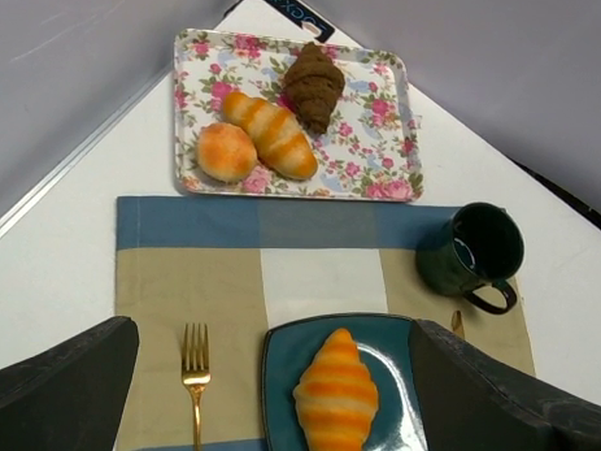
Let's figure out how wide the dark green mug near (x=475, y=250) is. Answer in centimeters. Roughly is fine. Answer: 10 centimeters
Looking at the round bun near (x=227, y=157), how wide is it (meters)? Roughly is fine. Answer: 0.06 meters
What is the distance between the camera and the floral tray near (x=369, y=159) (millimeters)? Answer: 626 millimeters
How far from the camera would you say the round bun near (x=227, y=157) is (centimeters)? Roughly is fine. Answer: 54 centimeters
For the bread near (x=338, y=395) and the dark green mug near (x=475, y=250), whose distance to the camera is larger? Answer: The dark green mug
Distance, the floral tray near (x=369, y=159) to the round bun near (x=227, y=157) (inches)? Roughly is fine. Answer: 7 inches
